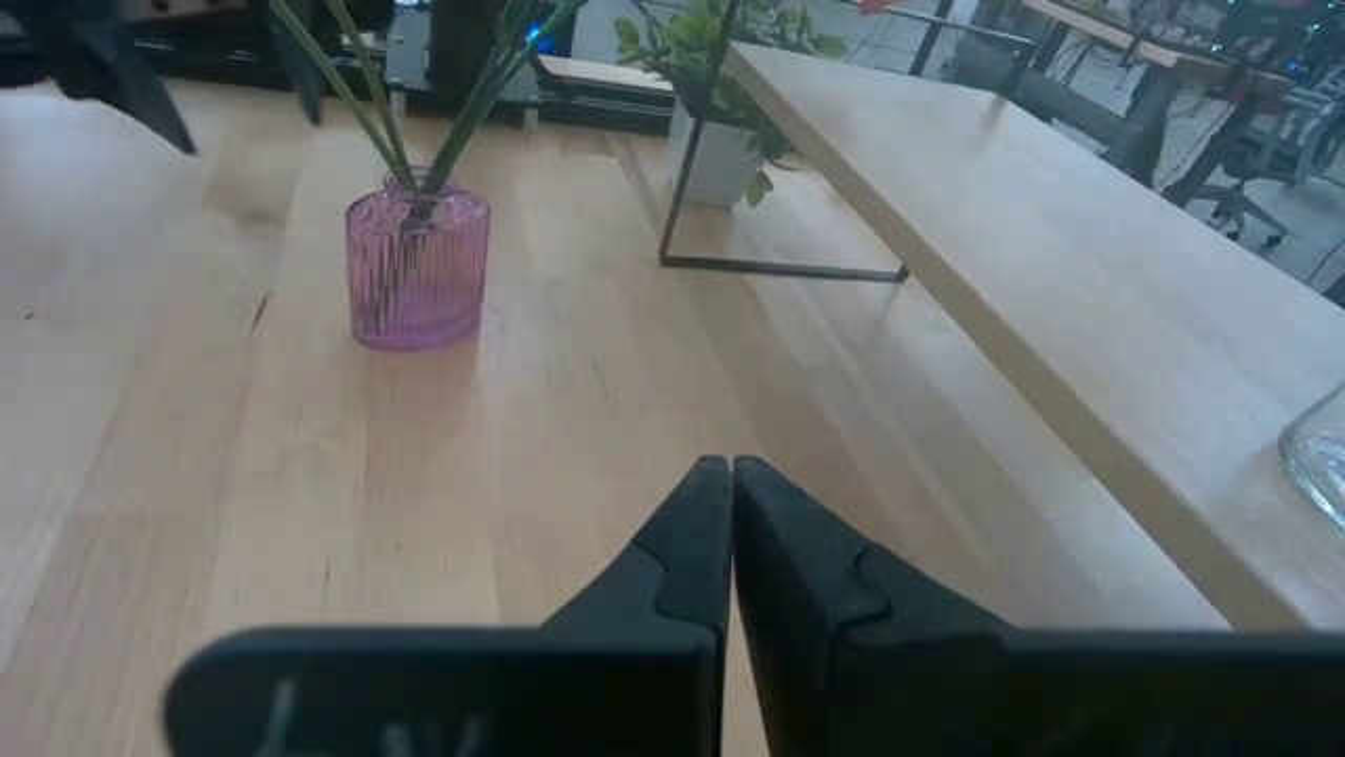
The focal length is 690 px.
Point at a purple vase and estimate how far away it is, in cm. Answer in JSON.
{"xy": [417, 234], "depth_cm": 29.8}
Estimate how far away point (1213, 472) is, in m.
0.160
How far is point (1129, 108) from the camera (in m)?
2.918
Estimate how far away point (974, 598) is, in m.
0.306
